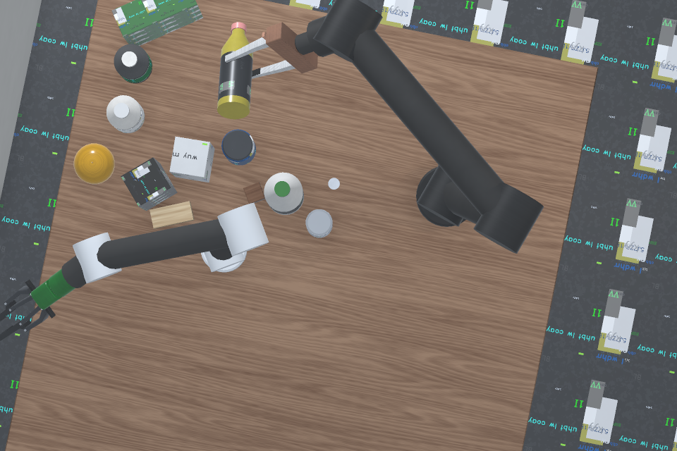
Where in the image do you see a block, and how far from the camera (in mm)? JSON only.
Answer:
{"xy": [171, 215], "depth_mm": 4955}

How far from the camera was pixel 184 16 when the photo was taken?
15.971 ft

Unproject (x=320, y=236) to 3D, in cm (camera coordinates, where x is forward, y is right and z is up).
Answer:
(489.3, -3.6, -2.2)

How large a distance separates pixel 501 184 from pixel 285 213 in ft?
1.75

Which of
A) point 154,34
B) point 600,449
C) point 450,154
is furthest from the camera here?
point 600,449

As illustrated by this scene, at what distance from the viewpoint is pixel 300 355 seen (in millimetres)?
4978

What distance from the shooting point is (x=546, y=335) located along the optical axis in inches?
226.18

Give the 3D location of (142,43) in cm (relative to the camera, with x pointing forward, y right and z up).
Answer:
(497.8, -39.8, 37.0)

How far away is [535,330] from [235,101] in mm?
792

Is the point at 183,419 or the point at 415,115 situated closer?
the point at 415,115

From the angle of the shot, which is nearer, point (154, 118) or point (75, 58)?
point (154, 118)

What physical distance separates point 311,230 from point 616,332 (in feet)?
3.81

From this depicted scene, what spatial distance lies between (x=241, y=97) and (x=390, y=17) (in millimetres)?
1114

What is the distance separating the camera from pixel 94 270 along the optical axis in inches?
180.78

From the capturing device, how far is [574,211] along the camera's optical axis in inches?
226.59

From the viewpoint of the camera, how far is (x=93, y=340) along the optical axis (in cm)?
497.9

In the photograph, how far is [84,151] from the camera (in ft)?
16.16

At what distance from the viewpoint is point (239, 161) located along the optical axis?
191.86 inches
